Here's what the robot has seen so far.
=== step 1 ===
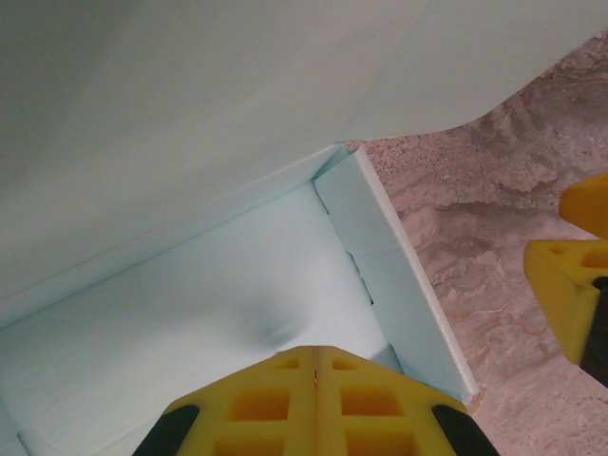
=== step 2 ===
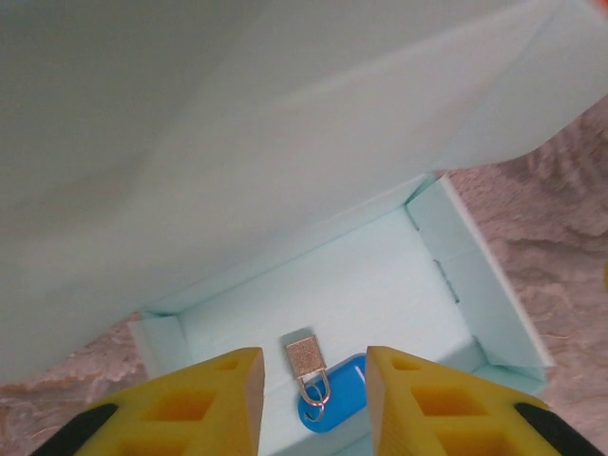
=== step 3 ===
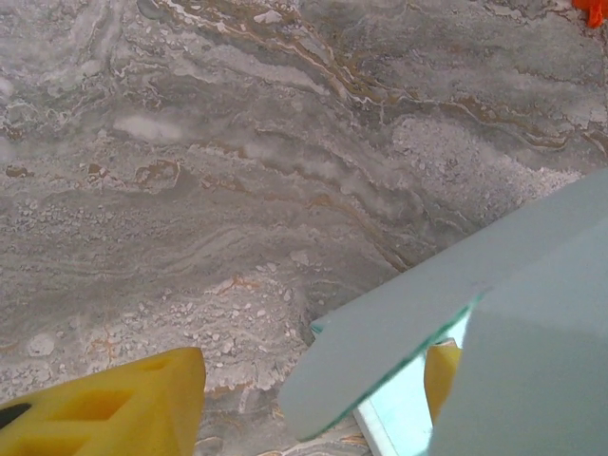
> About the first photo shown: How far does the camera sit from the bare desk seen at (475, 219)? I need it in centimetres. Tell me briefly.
Around 19.0 cm.
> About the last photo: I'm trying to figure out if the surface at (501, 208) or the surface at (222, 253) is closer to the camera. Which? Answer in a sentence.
The surface at (222, 253) sits closer.
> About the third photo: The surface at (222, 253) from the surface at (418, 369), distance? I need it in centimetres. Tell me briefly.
Close to 12.1 cm.
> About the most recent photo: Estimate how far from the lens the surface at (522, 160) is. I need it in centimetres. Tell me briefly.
Around 23.9 cm.
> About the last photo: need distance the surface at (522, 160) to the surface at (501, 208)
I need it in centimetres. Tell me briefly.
About 3.8 cm.
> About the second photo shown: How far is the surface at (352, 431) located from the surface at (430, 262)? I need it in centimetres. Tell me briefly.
Around 10.0 cm.
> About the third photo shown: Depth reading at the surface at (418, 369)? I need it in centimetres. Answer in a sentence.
It's 19.9 cm away.
